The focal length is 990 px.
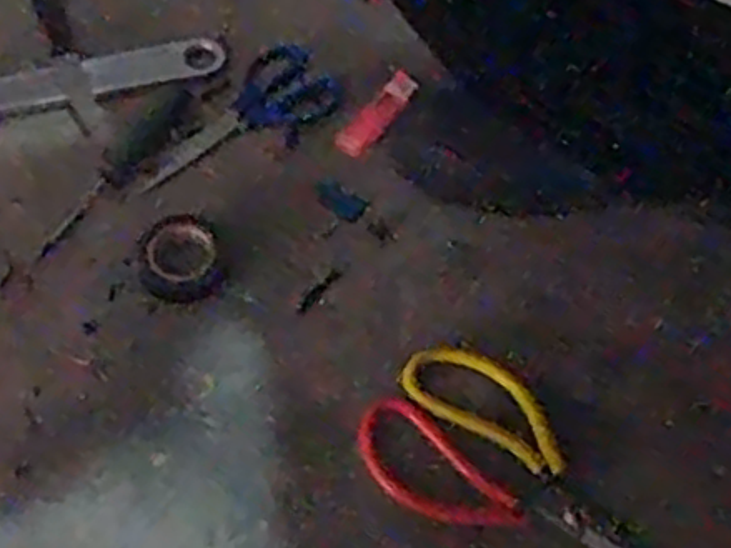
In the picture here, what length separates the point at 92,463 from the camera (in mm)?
578

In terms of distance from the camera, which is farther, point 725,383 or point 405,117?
point 405,117

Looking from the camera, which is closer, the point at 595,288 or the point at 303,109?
the point at 595,288

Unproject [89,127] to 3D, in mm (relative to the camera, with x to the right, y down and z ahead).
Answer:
(-199, -105, 695)

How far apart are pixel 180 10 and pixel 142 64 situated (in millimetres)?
58

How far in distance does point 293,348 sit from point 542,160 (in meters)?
0.204

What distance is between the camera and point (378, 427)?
58.9 cm

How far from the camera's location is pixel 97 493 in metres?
0.569

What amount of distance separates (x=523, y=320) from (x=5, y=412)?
321 millimetres

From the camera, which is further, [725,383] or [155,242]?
[155,242]

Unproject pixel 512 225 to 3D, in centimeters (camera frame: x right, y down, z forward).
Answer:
(9.3, -3.1, 63.7)

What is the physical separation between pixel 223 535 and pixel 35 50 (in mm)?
391

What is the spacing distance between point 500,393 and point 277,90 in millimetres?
276

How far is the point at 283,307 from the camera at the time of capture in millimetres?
632

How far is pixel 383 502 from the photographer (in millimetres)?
572

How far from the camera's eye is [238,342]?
24.42 inches

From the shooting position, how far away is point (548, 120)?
664 millimetres

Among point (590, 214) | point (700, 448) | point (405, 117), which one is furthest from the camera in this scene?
point (405, 117)

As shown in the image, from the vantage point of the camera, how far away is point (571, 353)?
23.72 inches

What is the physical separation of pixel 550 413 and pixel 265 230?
21.9cm

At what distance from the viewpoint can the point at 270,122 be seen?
0.701 m

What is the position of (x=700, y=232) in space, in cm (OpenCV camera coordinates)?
(20.0, -2.6, 60.4)

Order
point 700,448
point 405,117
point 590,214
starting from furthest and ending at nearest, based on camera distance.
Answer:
1. point 405,117
2. point 590,214
3. point 700,448
